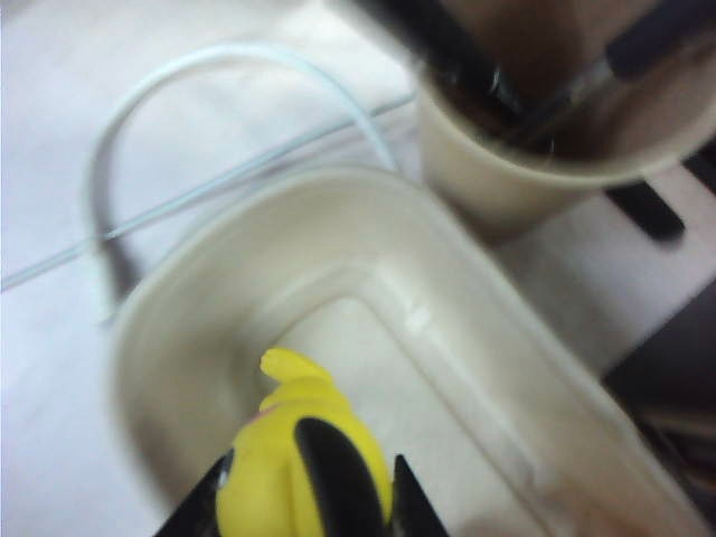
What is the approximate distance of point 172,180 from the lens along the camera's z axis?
0.677 ft

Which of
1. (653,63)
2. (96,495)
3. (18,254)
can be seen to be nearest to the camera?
(653,63)

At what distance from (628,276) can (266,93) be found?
15.9 centimetres

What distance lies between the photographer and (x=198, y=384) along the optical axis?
0.551 ft

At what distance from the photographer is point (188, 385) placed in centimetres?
16.4

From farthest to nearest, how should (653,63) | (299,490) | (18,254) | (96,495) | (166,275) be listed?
(18,254)
(96,495)
(166,275)
(653,63)
(299,490)

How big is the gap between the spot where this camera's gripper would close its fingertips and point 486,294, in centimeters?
7.2

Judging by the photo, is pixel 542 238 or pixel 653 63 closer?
pixel 653 63

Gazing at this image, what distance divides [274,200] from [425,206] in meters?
0.046

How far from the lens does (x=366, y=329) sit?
0.189m

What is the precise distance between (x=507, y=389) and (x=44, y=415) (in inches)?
6.61

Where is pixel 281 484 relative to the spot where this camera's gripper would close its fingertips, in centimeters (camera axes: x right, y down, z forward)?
(-0.3, -0.5, -2.0)

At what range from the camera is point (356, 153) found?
0.205 meters

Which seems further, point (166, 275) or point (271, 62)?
point (271, 62)

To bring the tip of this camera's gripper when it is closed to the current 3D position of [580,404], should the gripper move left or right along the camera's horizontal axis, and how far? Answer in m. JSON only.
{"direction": "right", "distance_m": 0.067}

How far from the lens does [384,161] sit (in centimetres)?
20.3

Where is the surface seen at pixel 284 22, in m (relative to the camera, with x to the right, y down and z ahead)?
(-0.034, -0.105, 0.219)

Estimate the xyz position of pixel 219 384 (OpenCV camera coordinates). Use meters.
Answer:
(-0.050, 0.041, 0.177)

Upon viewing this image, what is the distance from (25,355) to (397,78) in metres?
0.182

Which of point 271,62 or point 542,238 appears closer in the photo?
point 542,238

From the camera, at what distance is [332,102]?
21.0cm

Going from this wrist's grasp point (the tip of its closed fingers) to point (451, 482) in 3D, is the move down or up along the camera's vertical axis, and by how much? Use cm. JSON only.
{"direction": "down", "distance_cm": 3.8}

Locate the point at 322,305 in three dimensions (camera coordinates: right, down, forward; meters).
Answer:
(-0.016, 0.015, 0.191)

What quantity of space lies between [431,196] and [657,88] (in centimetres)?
6.1

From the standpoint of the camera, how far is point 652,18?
11.2 cm

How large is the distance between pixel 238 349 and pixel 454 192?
0.095m

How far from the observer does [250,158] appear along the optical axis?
0.207 meters
